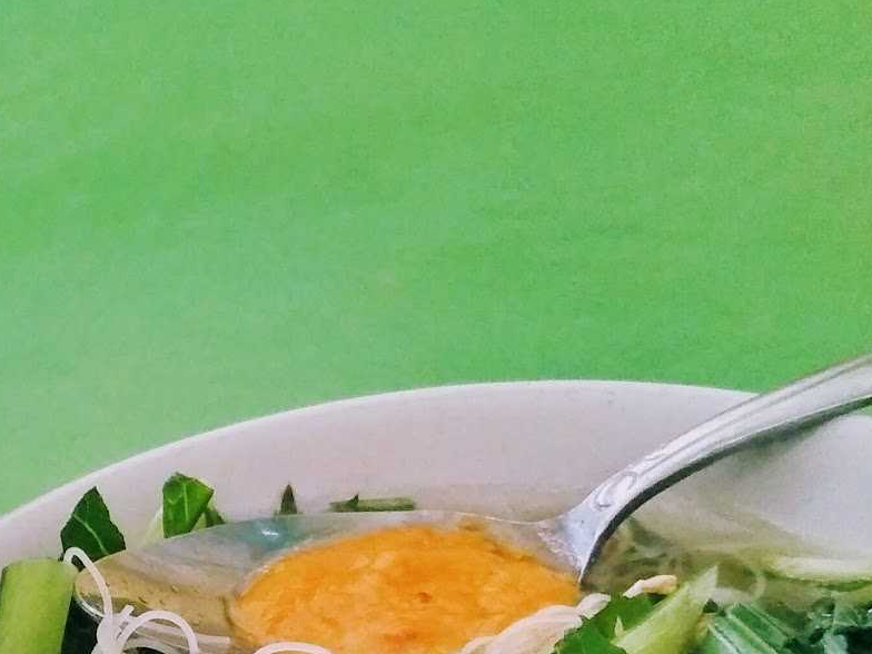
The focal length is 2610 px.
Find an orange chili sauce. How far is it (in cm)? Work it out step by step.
Location: (397, 593)
Edge pixels: (230, 607), (570, 580)
Size in pixels = sqrt((570 - 230)**2 + (607 - 580)**2) = 341 px
Actual size ~ 5.1 cm
Depth = focal length * actual size / size in pixels = 2610 * 5.1 / 341 = 39.0 cm
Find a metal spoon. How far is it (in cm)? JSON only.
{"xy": [743, 426], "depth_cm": 38.8}
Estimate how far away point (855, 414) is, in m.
0.39
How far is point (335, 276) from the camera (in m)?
0.52
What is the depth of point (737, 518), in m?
0.40
